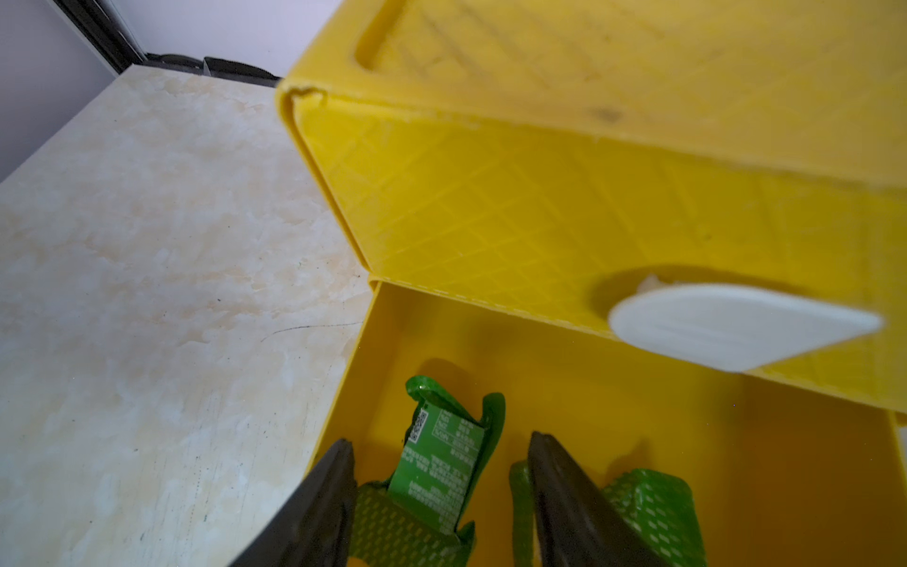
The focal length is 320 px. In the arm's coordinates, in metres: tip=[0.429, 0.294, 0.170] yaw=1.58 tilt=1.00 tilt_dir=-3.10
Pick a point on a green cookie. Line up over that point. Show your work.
Green cookie: pixel (441, 471)
Going straight down, the gripper lands at: (450, 461)
Gap right in the picture ≈ -0.004 m
Gap up in the picture ≈ -0.004 m
Picture right, in the arm's axes = (cos(yaw), sin(yaw)) = (cos(1.58), sin(1.58)) = (-0.009, 1.000)
Picture up, in the arm's axes = (-sin(yaw), cos(yaw)) = (-1.000, -0.009)
Move = gap right × picture right + gap up × picture up = -0.004 × (-0.009, 1.000) + (-0.004) × (-1.000, -0.009) = (0.004, -0.004) m
New position = tip + move = (0.429, 0.294) + (0.004, -0.004) = (0.433, 0.290) m
Distance to move = √(0.004² + (-0.004)²) = 0.006 m
Lined up already (within 0.02 m)? 0.006 < 0.02, so yes
